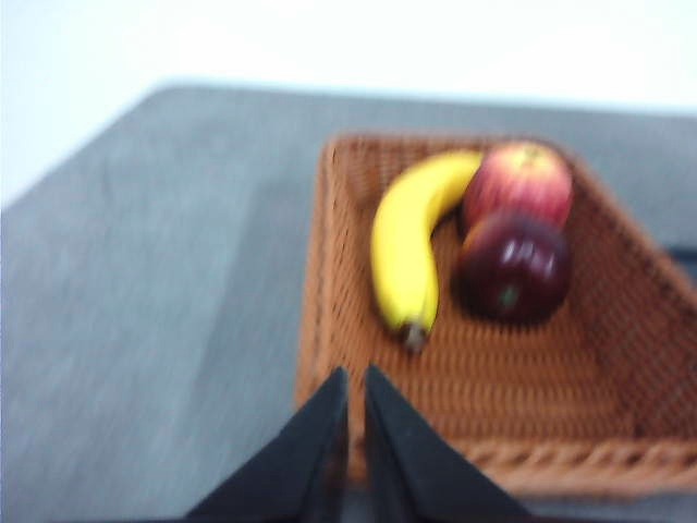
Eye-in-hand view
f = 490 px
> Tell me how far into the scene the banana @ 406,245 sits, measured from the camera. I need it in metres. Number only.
0.302
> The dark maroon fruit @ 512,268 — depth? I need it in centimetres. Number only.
27.7
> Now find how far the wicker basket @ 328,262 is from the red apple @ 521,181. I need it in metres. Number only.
0.149
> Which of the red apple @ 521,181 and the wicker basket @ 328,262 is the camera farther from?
red apple
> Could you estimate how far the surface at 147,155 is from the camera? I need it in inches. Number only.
19.8
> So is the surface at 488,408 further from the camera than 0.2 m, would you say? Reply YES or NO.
YES
